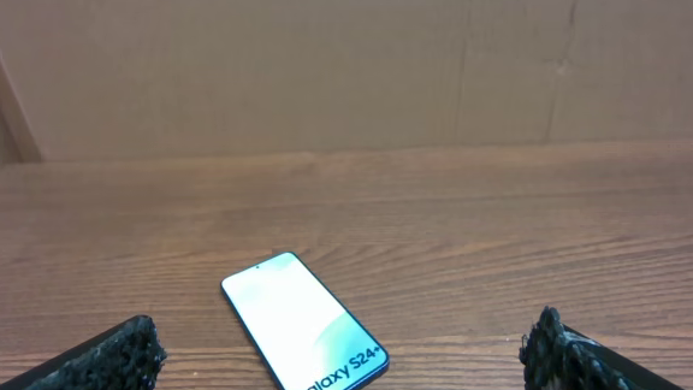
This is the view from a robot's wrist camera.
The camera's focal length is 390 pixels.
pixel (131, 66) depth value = 22.1 inches
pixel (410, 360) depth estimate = 11.0 inches
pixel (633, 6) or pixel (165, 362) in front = pixel (165, 362)
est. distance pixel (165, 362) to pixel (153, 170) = 14.9 inches
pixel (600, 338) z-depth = 11.3 inches
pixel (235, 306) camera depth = 12.8 inches
